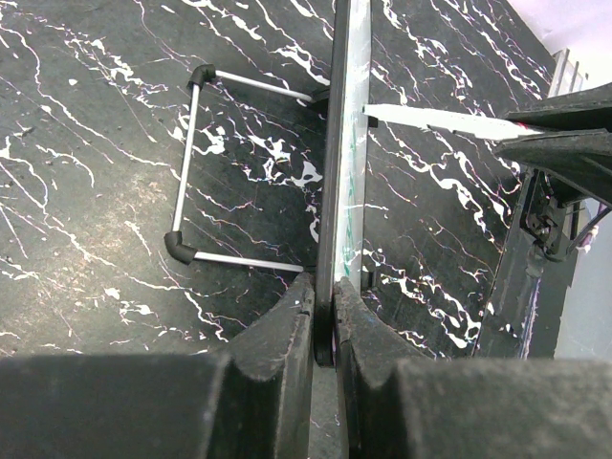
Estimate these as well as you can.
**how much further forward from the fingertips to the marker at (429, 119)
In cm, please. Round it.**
~9 centimeters

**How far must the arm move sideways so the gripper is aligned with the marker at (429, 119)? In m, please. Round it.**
right: 0.05 meters

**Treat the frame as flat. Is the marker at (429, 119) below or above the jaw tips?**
above

